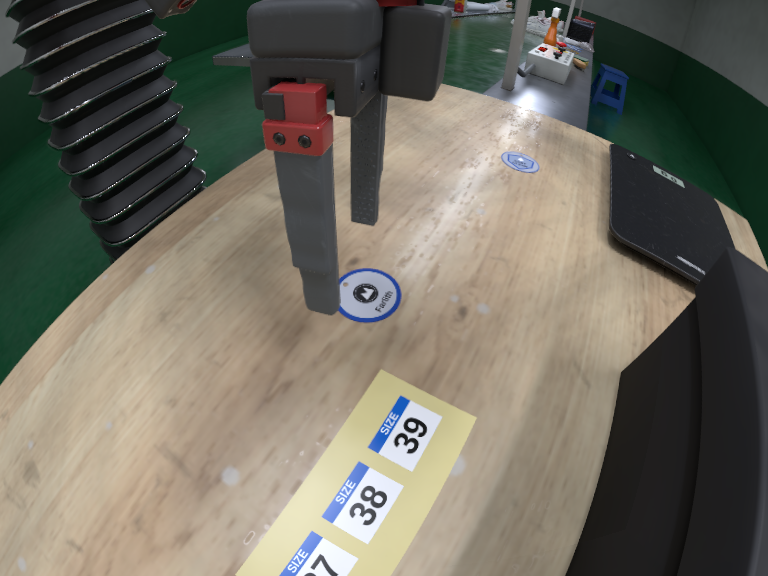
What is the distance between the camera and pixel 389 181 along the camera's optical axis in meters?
0.370

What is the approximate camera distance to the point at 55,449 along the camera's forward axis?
6.47 inches

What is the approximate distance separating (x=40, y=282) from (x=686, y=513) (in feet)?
7.358

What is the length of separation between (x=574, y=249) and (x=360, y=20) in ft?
1.005

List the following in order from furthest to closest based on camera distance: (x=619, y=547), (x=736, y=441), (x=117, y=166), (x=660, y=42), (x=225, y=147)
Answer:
(x=660, y=42), (x=225, y=147), (x=117, y=166), (x=619, y=547), (x=736, y=441)

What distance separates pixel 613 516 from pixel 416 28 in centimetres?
24.3

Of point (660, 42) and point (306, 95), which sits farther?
point (660, 42)

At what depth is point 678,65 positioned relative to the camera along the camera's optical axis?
4341mm

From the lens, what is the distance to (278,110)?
4.00 inches

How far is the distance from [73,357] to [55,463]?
0.092 m

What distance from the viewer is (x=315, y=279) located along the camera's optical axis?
168mm

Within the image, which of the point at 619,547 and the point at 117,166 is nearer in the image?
the point at 619,547

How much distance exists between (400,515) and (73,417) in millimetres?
244

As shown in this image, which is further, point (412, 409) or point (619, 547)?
point (412, 409)

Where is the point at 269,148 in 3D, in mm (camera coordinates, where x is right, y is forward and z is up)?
(-39, 112, 48)

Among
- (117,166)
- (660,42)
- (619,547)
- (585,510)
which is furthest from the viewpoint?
(660,42)

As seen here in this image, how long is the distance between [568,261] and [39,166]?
4022 mm

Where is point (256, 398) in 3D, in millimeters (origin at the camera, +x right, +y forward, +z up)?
(-82, 212, -71)

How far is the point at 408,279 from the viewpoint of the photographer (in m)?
0.282

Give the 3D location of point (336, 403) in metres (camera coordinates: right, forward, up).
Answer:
(-0.030, 0.214, -0.072)

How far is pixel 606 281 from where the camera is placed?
0.954 feet

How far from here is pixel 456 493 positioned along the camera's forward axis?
0.589ft

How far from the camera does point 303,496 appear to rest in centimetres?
17.5
